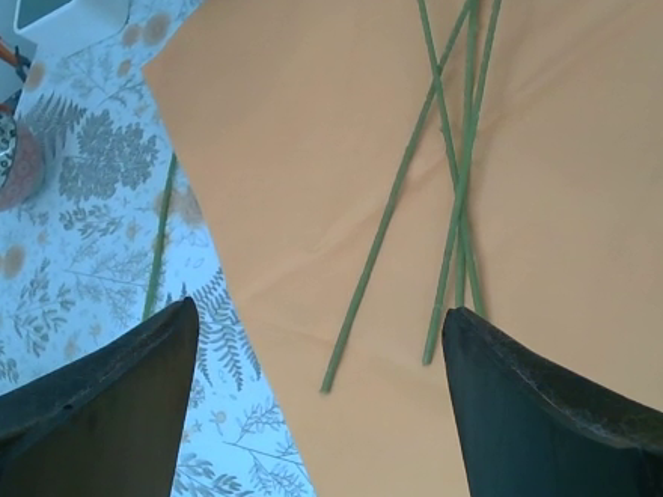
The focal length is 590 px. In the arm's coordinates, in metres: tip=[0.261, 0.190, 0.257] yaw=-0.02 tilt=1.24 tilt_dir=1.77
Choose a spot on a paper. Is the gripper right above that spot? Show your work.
Paper: pixel (639, 172)
Where the gripper would land: (544, 381)
Gap right in the image: about 0.066 m
Gap up in the image: about 0.116 m
Image right, in the arm's axes = (cos(yaw), sin(yaw)) = (cos(-0.02), sin(-0.02)) = (1.000, -0.020)
Image up, in the arm's axes = (-sin(yaw), cos(yaw)) = (0.020, 1.000)
Move = gap right * image right + gap up * image up = 0.066 * (1.000, -0.020) + 0.116 * (0.020, 1.000) = (0.068, 0.115) m
Goal = tip + move = (0.261, 0.190) + (0.068, 0.115) = (0.329, 0.305) m
Length of the move = sqrt(0.068^2 + 0.115^2) = 0.134 m
Lined up (within 0.02 m)? 0.134 >= 0.02, so no
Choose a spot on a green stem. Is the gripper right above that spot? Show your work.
Green stem: pixel (174, 164)
Where the gripper would land: (544, 381)
Gap right in the image: about -0.315 m
Gap up in the image: about 0.211 m
Image right, in the arm's axes = (cos(yaw), sin(yaw)) = (cos(-0.02), sin(-0.02)) = (1.000, -0.020)
Image up, in the arm's axes = (-sin(yaw), cos(yaw)) = (0.020, 1.000)
Move = gap right * image right + gap up * image up = -0.315 * (1.000, -0.020) + 0.211 * (0.020, 1.000) = (-0.311, 0.217) m
Goal = tip + move = (0.261, 0.190) + (-0.311, 0.217) = (-0.050, 0.407) m
Length of the move = sqrt((-0.311)^2 + 0.217^2) = 0.379 m
Lined up (within 0.02 m)? 0.379 >= 0.02, so no
